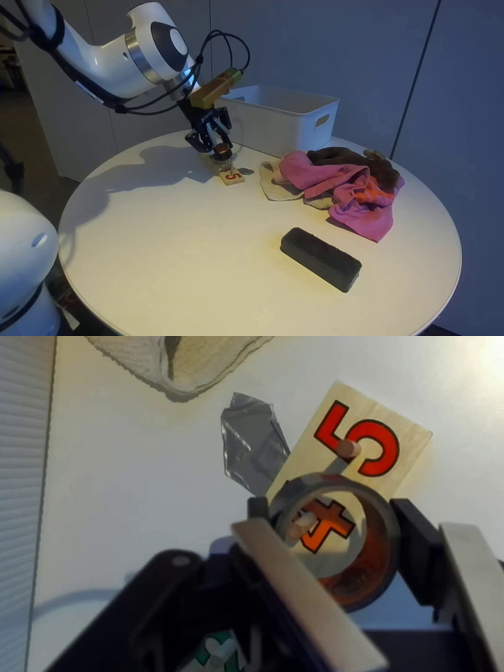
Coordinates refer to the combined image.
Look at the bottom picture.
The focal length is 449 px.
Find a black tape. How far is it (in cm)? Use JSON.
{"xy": [378, 545], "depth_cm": 16.4}
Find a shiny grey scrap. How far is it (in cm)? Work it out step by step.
Location: (253, 443)
Opposite edges: (228, 477), (273, 406)
Apparent span = sqrt((273 - 228)^2 + (477 - 406)^2) = 84 px
Physical span ≈ 4.6 cm
Distance from the camera = focal length * physical span / apparent span = 449 * 4.6 / 84 = 24.6 cm
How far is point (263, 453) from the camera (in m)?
0.246
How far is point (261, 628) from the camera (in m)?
0.102
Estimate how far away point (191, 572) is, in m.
0.108
